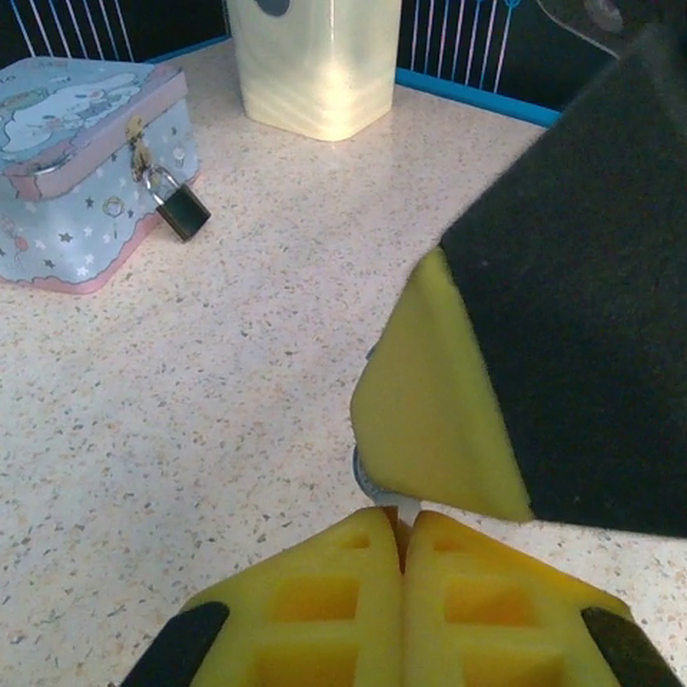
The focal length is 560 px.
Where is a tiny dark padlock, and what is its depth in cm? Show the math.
Location: (181, 208)
Edge pixels: (149, 169), (198, 230)
Size in pixels = sqrt((198 - 149)^2 + (230 - 169)^2) = 78 px
Physical size ≈ 5.0 cm
Distance = focal length * physical size / size in pixels = 560 * 5.0 / 78 = 35.9 cm
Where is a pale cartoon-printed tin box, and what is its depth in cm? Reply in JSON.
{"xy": [43, 208], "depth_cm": 29.8}
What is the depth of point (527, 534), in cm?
24.7
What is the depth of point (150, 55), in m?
0.66
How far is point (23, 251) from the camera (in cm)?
32.2
